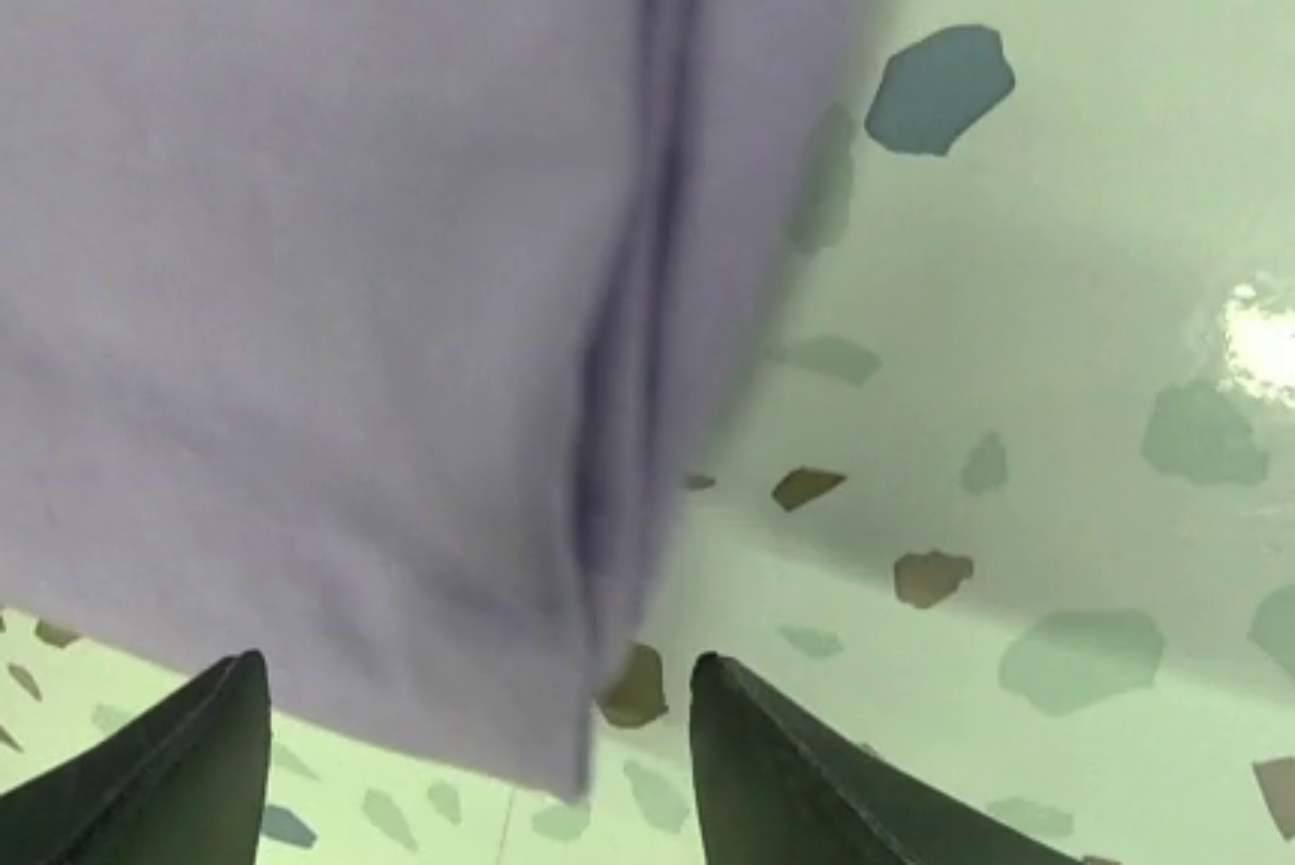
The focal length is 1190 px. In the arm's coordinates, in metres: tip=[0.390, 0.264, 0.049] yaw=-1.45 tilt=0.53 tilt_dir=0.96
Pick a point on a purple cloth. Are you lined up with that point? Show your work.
Purple cloth: at (212, 218)
Going straight down, the gripper lands at: (560, 556)
Gap right in the image ≈ -0.054 m
Gap up in the image ≈ 0.044 m
Image right, in the arm's axes = (cos(yaw), sin(yaw)) = (cos(-1.45), sin(-1.45)) = (0.121, -0.993)
Image up, in the arm's axes = (-sin(yaw), cos(yaw)) = (0.993, 0.121)
Move = gap right · image right + gap up · image up = -0.054 · (0.121, -0.993) + 0.044 · (0.993, 0.121) = (0.037, 0.059) m
Goal = tip + move = (0.390, 0.264) + (0.037, 0.059) = (0.427, 0.323) m
Distance to move = √(0.037² + 0.059²) = 0.070 m
Lined up (within 0.02 m)? 0.070 ≥ 0.02, so no
